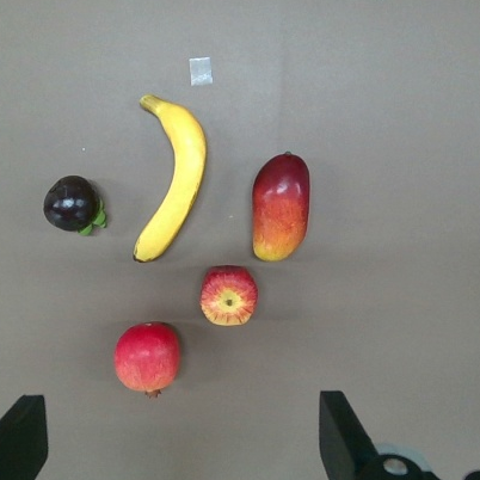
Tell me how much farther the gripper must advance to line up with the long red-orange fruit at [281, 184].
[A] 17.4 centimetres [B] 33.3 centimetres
[B] 33.3 centimetres
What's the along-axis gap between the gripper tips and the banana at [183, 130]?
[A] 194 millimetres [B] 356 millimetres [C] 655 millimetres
[B] 356 millimetres
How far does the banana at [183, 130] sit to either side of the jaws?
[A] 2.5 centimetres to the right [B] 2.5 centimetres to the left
[B] 2.5 centimetres to the left
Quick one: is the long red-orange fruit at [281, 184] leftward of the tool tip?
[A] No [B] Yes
[A] No
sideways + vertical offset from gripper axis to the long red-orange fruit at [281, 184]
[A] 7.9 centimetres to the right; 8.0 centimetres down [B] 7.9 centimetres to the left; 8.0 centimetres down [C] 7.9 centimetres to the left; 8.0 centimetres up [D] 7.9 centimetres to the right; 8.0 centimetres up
[D] 7.9 centimetres to the right; 8.0 centimetres up
